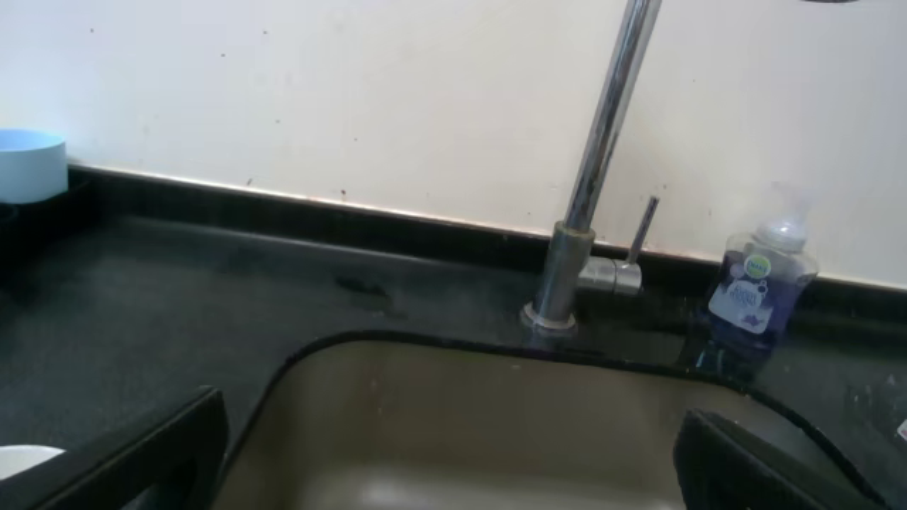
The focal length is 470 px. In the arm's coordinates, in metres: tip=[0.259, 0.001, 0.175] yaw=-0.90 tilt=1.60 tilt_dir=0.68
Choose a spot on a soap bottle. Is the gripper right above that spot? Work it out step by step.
Soap bottle: at (757, 278)
Spot straight below the gripper: below the picture
Gap right in the picture ≈ 0.295 m
Gap up in the picture ≈ 0.314 m
Picture right, in the arm's axes = (cos(yaw), sin(yaw)) = (cos(-0.90), sin(-0.90)) = (0.622, -0.783)
Picture up, in the arm's axes = (-sin(yaw), cos(yaw)) = (0.783, 0.622)
Move = gap right × picture right + gap up × picture up = 0.295 × (0.622, -0.783) + 0.314 × (0.783, 0.622) = (0.429, -0.036) m
Goal = tip + move = (0.259, 0.001) + (0.429, -0.036) = (0.688, -0.035) m
Length of the move = √(0.429² + (-0.036)²) = 0.431 m
Lined up (within 0.02 m)? 0.431 ≥ 0.02, so no
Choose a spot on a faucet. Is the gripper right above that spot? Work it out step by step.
Faucet: at (598, 169)
Spot straight below the gripper: below the picture
Gap right in the picture ≈ 0.115 m
Gap up in the picture ≈ 0.297 m
Picture right, in the arm's axes = (cos(yaw), sin(yaw)) = (cos(-0.90), sin(-0.90)) = (0.622, -0.783)
Picture up, in the arm's axes = (-sin(yaw), cos(yaw)) = (0.783, 0.622)
Move = gap right × picture right + gap up × picture up = 0.115 × (0.622, -0.783) + 0.297 × (0.783, 0.622) = (0.304, 0.095) m
Goal = tip + move = (0.259, 0.001) + (0.304, 0.095) = (0.563, 0.096) m
Length of the move = √(0.304² + 0.095²) = 0.318 m
Lined up (within 0.02 m)? 0.318 ≥ 0.02, so no
